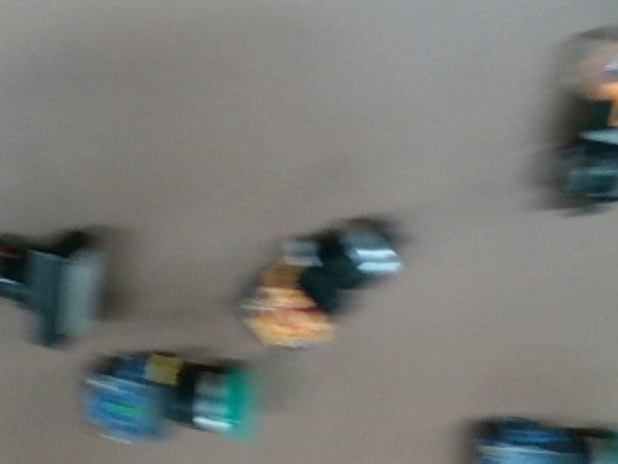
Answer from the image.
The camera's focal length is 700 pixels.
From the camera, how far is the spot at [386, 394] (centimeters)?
37.0 centimeters
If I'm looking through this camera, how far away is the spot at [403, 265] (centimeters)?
34.6 centimeters
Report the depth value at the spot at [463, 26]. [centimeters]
31.0 centimeters
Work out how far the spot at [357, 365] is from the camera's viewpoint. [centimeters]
36.3 centimeters
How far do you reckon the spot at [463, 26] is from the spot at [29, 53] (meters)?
0.190 meters
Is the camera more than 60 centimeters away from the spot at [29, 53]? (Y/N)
N
